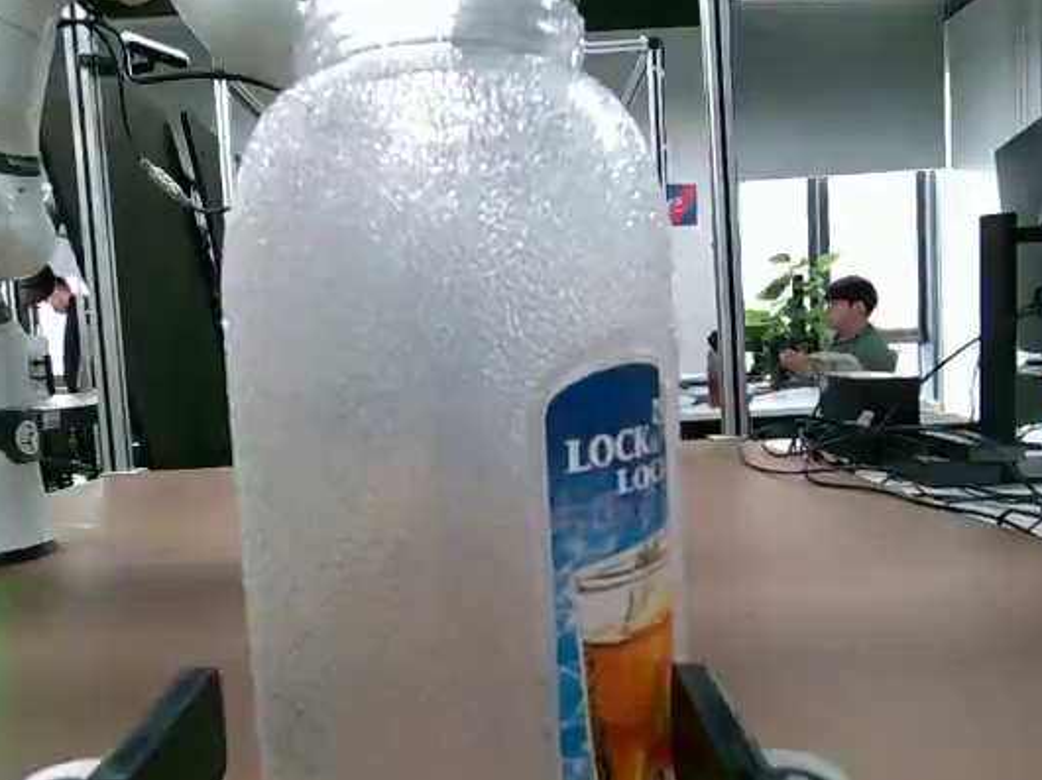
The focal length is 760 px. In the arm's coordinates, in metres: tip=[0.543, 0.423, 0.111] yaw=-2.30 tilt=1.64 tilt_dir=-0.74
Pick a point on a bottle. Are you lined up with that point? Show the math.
Bottle: pixel (447, 423)
Going straight down, the gripper lands: below the image
Offset right in the image: about 0.004 m
Offset up in the image: about -0.038 m, after correcting for the viewing angle (in raw pixels, the point is above the landing spot)
Image right, in the arm's axes = (cos(yaw), sin(yaw)) = (cos(-2.30), sin(-2.30)) = (-0.666, -0.746)
Image up, in the arm's axes = (-sin(yaw), cos(yaw)) = (0.746, -0.666)
Move = offset right * image right + offset up * image up = 0.004 * (-0.666, -0.746) + (-0.038) * (0.746, -0.666) = (-0.031, 0.022) m
Goal = tip + move = (0.543, 0.423) + (-0.031, 0.022) = (0.512, 0.445) m
Length of the move = sqrt((-0.031)^2 + 0.022^2) = 0.038 m
Lined up (within 0.02 m)? 0.038 >= 0.02, so no
